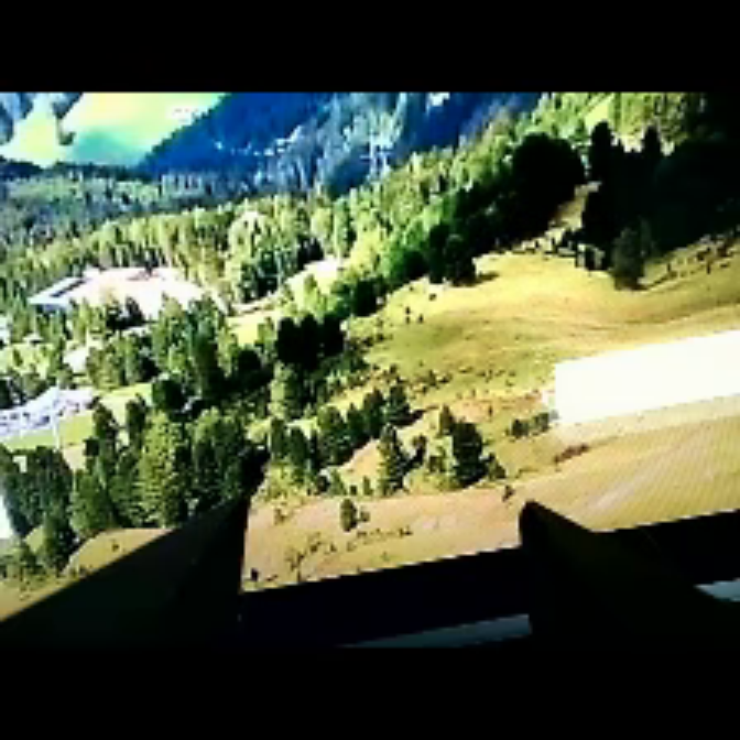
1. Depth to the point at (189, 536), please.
roughly 13.9cm
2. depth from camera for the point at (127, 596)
roughly 11.6cm
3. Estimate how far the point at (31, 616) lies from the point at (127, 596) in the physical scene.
roughly 1.8cm
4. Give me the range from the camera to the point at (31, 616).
roughly 9.9cm
